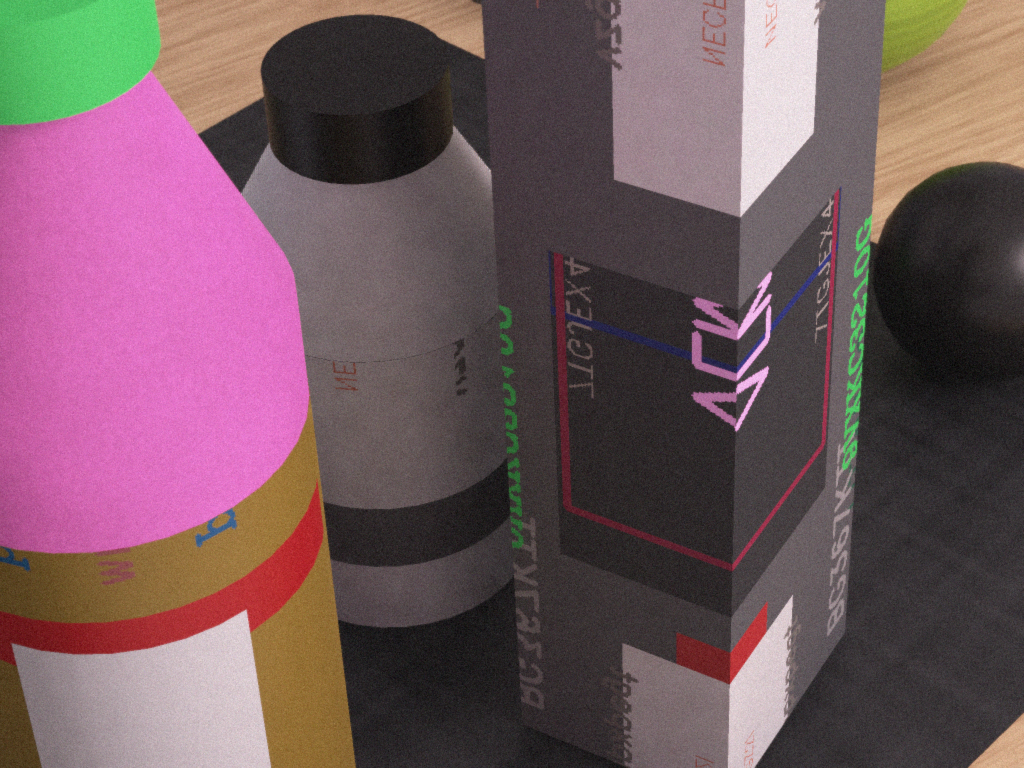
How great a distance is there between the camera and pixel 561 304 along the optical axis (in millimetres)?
348

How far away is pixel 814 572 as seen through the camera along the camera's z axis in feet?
1.308

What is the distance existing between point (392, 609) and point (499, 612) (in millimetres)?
19

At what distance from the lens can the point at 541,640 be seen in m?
0.396

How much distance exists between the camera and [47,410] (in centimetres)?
29.0

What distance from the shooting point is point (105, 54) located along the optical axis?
0.905 ft

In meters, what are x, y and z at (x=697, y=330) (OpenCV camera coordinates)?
(0.026, -0.007, 0.337)

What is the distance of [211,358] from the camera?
0.971 feet

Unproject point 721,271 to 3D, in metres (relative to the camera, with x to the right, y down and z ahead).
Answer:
(0.028, -0.015, 0.328)

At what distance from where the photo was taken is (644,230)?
33.1 centimetres

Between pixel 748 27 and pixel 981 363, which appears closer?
pixel 748 27

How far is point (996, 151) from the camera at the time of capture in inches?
21.25

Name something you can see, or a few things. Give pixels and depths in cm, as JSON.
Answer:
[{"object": "bottle", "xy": [391, 314], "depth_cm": 38.8}]

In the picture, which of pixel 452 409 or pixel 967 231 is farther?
pixel 967 231

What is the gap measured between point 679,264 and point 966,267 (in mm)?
134

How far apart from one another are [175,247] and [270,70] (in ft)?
0.327

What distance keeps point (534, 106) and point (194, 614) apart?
8.2 centimetres

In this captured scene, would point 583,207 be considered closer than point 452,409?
Yes
